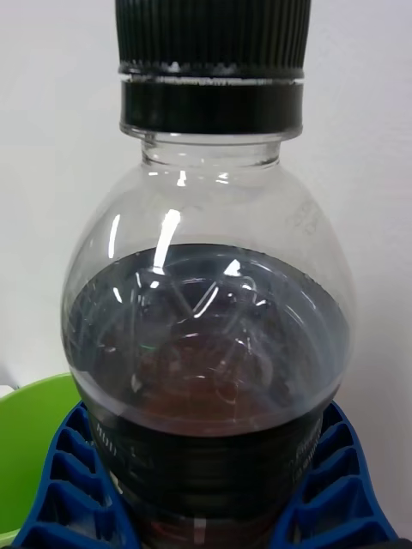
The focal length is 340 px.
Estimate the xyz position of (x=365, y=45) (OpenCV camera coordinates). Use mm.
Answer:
(117, -166, 239)

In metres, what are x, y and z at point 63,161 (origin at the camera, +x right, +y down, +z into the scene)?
(-0.137, -0.113, 0.329)

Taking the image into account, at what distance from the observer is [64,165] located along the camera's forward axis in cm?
33.0

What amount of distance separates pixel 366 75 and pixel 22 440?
446mm

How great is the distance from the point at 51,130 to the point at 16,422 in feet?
0.94

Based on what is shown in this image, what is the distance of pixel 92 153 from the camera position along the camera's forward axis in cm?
31.6

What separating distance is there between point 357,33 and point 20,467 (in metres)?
0.48

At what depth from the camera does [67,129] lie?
0.31 m

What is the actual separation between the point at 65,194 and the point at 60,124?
2.66 inches

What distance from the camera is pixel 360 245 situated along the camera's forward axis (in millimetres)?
301

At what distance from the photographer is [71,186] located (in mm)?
340

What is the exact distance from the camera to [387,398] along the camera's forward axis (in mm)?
366

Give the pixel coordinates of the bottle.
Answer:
(211, 282)

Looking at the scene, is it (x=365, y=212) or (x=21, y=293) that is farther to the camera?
(x=21, y=293)

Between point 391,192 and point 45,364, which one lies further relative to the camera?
point 45,364

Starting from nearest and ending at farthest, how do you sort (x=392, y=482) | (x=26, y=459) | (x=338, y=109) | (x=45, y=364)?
(x=338, y=109) < (x=26, y=459) < (x=392, y=482) < (x=45, y=364)

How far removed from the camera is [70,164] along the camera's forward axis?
1.077 feet

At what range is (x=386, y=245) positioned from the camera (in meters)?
0.29
